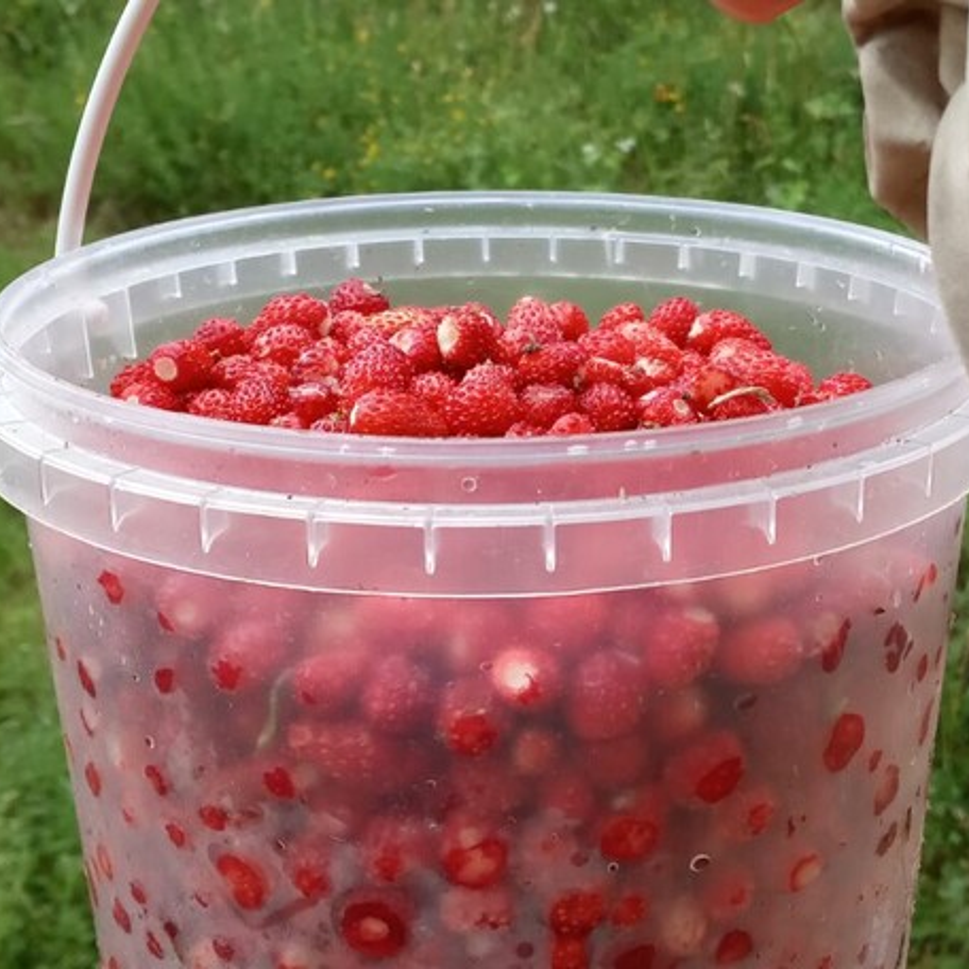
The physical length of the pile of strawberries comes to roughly 13cm.
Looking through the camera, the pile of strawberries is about 44cm away.
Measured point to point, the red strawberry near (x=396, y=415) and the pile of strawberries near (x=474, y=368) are 4cm apart.
